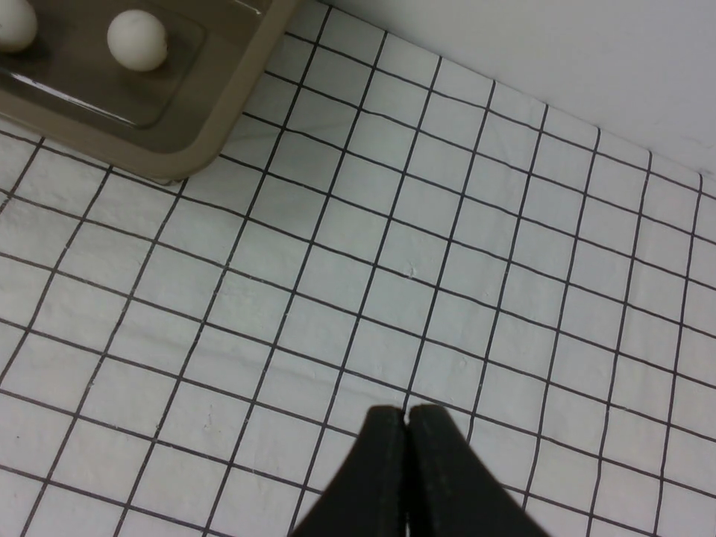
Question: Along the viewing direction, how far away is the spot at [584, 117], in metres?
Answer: Looks like 0.563m.

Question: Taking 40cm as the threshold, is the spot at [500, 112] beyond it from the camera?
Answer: yes

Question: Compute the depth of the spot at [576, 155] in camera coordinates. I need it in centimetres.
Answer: 55.5cm from the camera.

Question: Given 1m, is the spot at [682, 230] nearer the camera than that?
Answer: yes

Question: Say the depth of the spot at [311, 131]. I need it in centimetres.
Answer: The camera is 51.5cm from the spot at [311, 131].

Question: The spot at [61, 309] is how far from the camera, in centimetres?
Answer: That's 43.7cm.

